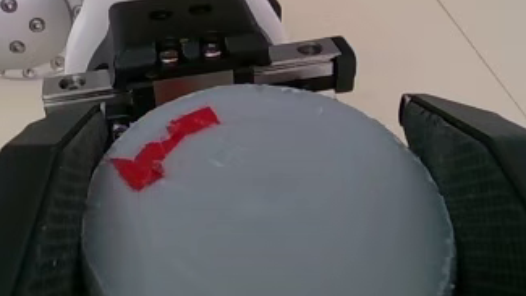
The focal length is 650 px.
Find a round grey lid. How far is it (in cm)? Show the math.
Location: (269, 240)
Opposite edges: (84, 257), (452, 257)
Size in the image = 452 - 84 = 368 px
Actual size ≈ 4.4 cm
Distance from the camera = focal length × actual size / size in the image = 650 × 4.4 / 368 = 7.8 cm
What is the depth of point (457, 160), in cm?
8.5
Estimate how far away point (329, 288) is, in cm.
7.2
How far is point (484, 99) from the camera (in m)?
0.419
